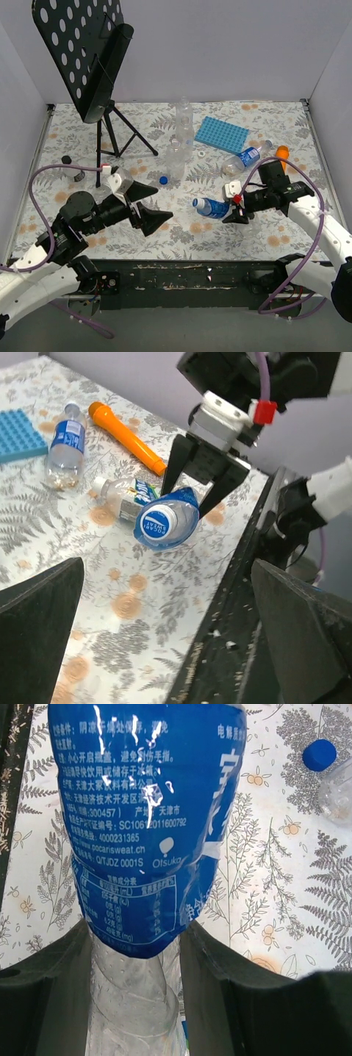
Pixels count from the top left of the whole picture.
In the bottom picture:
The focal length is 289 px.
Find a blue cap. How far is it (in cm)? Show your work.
Pixel: (319, 755)
Edges: (311, 743), (328, 766)
Span in the image = √((328 − 311)² + (766 − 743)²) = 29 px
Real span ≈ 2.9 cm
Distance = focal length × real span / span in the image = 289 × 2.9 / 29 = 28.9 cm
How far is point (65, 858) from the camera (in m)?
0.261
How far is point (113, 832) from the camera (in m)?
0.067
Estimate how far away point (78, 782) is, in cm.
6.6
